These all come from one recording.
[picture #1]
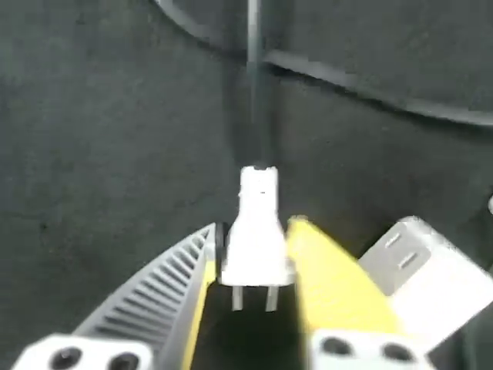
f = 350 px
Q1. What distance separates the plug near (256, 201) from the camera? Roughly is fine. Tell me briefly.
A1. Somewhere near 11cm.

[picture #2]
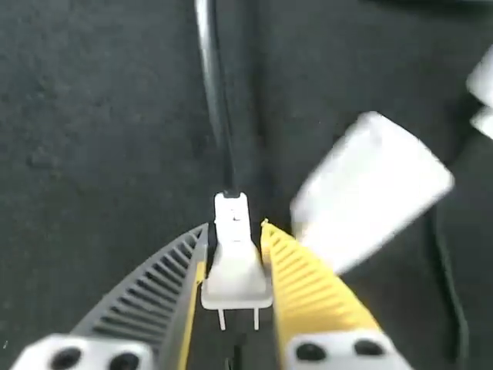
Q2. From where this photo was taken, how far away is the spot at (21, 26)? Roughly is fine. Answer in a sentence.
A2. The spot at (21, 26) sits about 11cm away.

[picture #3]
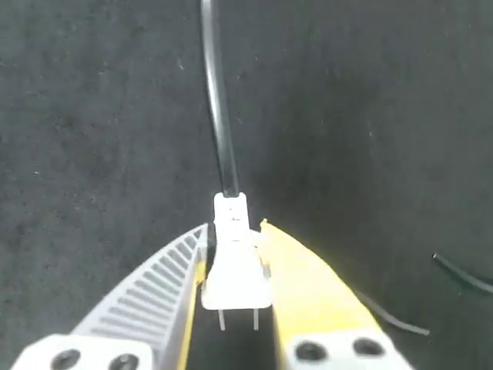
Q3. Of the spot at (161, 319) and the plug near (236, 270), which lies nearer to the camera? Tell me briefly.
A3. The spot at (161, 319), I think.

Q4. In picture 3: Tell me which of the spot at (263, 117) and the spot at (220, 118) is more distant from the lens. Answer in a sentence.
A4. I think the spot at (263, 117).

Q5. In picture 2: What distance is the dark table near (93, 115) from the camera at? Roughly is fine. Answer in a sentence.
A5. I'd estimate 12cm.

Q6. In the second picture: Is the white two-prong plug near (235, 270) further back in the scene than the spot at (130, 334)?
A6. yes

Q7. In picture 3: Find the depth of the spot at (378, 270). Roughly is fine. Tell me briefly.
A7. Around 27cm.

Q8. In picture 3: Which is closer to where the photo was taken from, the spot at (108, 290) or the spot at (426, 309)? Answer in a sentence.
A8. I'd say the spot at (108, 290).

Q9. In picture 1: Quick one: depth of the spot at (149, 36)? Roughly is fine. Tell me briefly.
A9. Maybe 11cm.

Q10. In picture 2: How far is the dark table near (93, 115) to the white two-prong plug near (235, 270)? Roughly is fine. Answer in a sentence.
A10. It's about 7cm.

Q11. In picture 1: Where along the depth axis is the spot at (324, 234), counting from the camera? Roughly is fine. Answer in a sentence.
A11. It's about 12cm away.

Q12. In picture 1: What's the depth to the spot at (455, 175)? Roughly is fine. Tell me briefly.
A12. Around 12cm.

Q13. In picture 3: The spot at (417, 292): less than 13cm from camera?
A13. no

